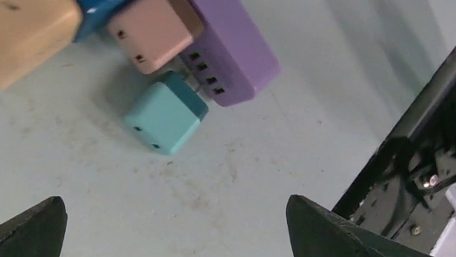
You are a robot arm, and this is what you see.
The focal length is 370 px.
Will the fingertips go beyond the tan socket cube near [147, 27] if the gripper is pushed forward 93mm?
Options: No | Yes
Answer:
No
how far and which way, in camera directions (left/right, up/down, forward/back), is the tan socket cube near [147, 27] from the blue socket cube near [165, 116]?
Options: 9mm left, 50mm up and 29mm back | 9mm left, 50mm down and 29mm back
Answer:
9mm left, 50mm up and 29mm back
